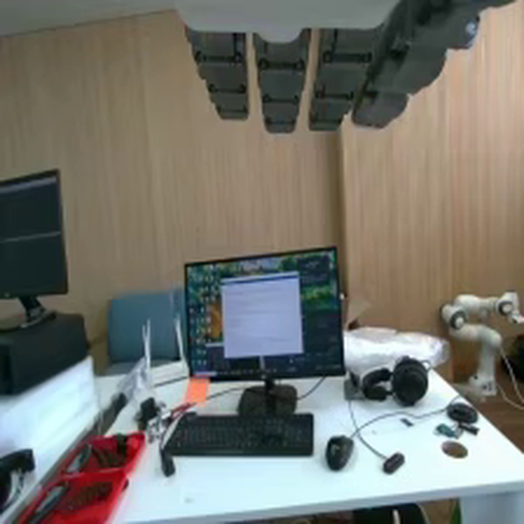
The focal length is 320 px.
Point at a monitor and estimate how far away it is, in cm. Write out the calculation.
Location: (265, 316)
Opposite edges: (188, 326), (339, 314)
Size in the image = √((339 − 188)² + (326 − 314)²) = 151 px
Real size ≈ 53.0 cm
Depth = focal length × real size / size in the image = 320 × 53.0 / 151 = 112.3 cm
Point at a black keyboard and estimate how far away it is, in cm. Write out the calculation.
Location: (195, 436)
Opposite edges: (171, 435), (312, 435)
Size in the image = 312 − 171 = 141 px
Real size ≈ 43.7 cm
Depth = focal length × real size / size in the image = 320 × 43.7 / 141 = 99.2 cm
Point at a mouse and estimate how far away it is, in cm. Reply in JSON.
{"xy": [340, 450], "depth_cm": 82.8}
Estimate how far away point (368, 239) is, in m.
2.62
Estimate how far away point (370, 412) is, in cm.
101.7
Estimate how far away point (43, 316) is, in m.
1.21
